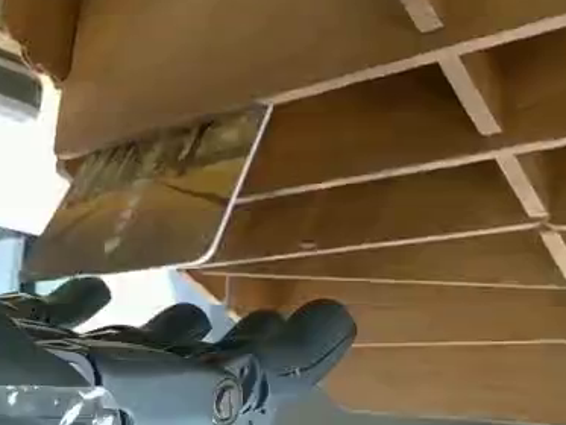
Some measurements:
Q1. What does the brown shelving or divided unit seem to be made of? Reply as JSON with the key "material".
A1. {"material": "wood"}

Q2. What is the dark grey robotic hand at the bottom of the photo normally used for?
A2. It is normally used for gripping and handling objects.

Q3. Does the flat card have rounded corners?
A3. Yes, the flat card has rounded corners.

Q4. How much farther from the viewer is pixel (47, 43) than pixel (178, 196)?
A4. Estimated 1.6 in.

